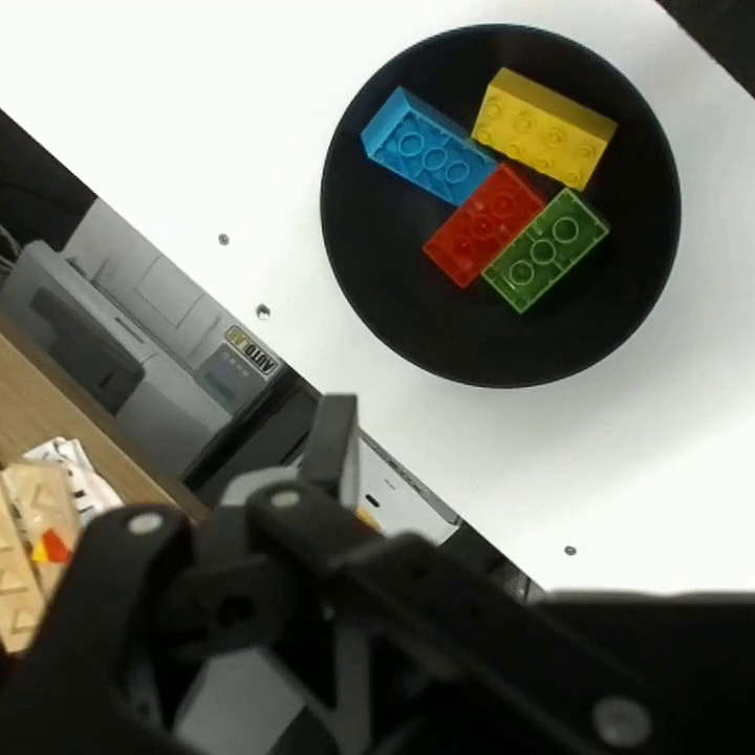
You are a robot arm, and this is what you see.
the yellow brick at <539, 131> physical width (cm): 3.5
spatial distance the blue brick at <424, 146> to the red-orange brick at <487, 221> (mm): 53
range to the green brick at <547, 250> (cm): 39.2
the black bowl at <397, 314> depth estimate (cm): 41.2
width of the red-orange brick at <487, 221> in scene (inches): 1.2
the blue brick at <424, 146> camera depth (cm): 37.9
